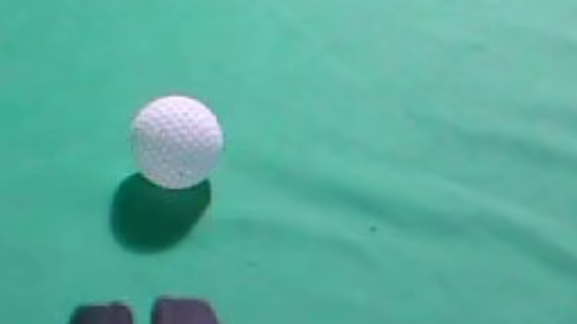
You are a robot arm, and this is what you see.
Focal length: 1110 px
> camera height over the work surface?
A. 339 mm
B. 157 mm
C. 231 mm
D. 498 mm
A
